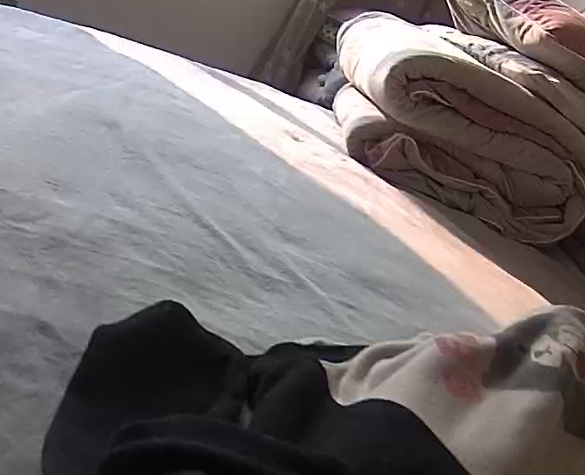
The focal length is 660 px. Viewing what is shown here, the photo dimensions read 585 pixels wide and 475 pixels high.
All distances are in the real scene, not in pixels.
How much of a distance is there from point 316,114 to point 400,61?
419mm

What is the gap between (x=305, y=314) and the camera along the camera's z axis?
1.675 ft

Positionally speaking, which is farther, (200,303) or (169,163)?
(169,163)

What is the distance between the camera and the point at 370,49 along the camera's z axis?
4.363ft

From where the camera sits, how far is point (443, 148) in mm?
1218

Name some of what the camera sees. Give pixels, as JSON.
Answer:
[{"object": "black garment", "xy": [195, 434]}]

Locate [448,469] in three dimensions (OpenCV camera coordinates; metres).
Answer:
(0.066, 0.091, 0.252)

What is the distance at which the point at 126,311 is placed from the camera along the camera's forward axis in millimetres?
396

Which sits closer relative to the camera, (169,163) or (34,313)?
(34,313)

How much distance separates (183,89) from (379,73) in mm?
356

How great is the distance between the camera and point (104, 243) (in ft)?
1.532

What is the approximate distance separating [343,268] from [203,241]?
163mm

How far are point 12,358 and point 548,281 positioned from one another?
949 millimetres

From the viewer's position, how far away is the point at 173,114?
94.1 centimetres

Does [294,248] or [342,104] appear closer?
[294,248]

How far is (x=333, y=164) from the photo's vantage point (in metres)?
1.087

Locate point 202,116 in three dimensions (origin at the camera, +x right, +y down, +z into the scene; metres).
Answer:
(-0.133, -0.190, 1.006)

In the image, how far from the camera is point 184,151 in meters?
0.787
